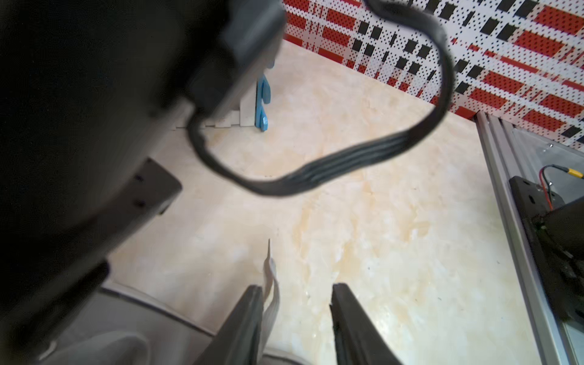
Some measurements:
How far is the surface at (178, 255) from the surface at (503, 40) (cm)? Reply in plain English.
Roughly 60 cm.
What is the direct line distance between the surface at (325, 226) and the surface at (315, 94) (cm)? Reply in plain English.
Estimated: 24 cm.
Determine whether the surface at (404, 276) is positioned at a distance of less than 10 cm from the camera.
No
Which one's further back, the surface at (369, 203) or the surface at (503, 40)? Reply in plain English.
It's the surface at (503, 40).
What depth would a depth sensor at the camera report for the surface at (259, 322) (cm)? Reply in plain English.
10 cm or so.
Judge whether the surface at (178, 255) lies more than 40 cm away from the camera.
No
